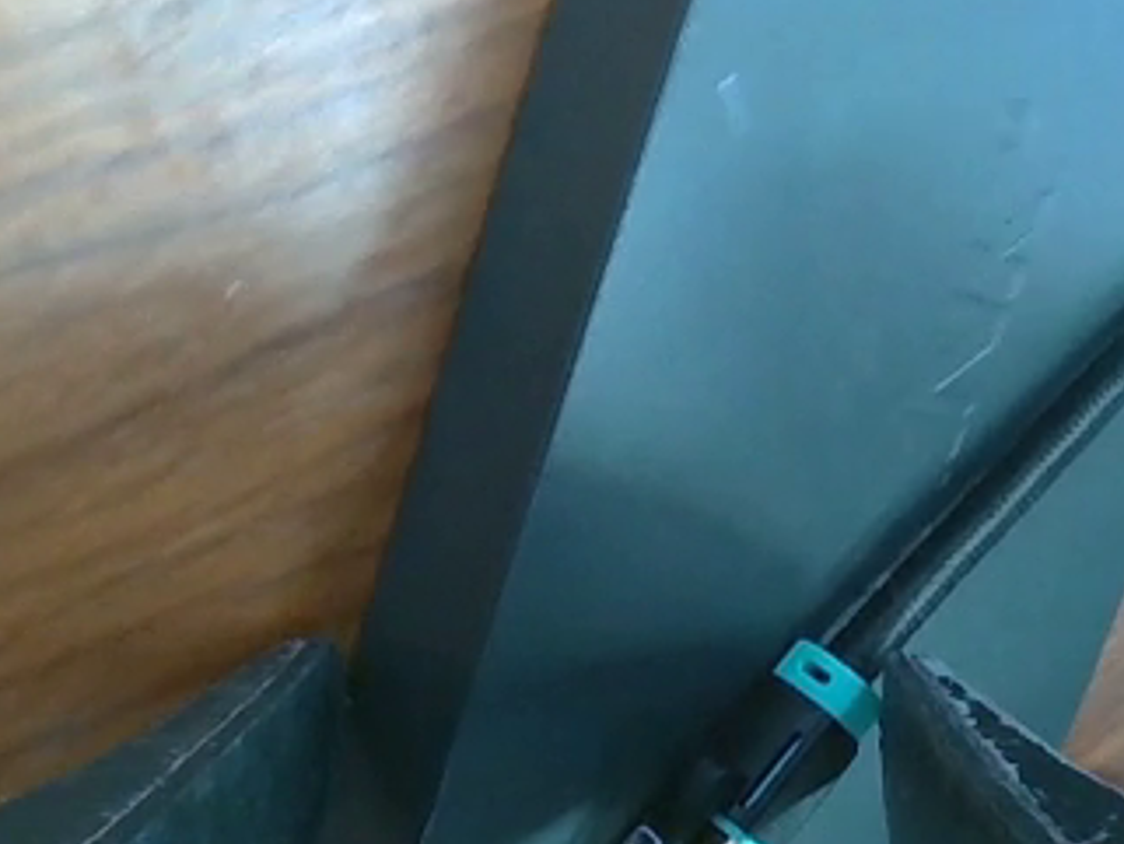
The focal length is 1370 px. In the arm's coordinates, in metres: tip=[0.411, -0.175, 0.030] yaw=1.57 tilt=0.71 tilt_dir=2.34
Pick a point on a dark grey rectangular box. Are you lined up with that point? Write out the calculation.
Dark grey rectangular box: pixel (922, 47)
Going straight down, the gripper lands at: (602, 670)
Gap right in the image: about 0.034 m
Gap up in the image: about 0.064 m
Image right, in the arm's axes = (cos(yaw), sin(yaw)) = (cos(1.57), sin(1.57)) = (0.001, 1.000)
Image up, in the arm's axes = (-sin(yaw), cos(yaw)) = (-1.000, 0.001)
Move = gap right * image right + gap up * image up = 0.034 * (0.001, 1.000) + 0.064 * (-1.000, 0.001) = (-0.064, 0.034) m
Goal = tip + move = (0.411, -0.175) + (-0.064, 0.034) = (0.347, -0.141) m
Distance to move = sqrt((-0.064)^2 + 0.034^2) = 0.072 m
Lined up (within 0.02 m)? 0.072 >= 0.02, so no
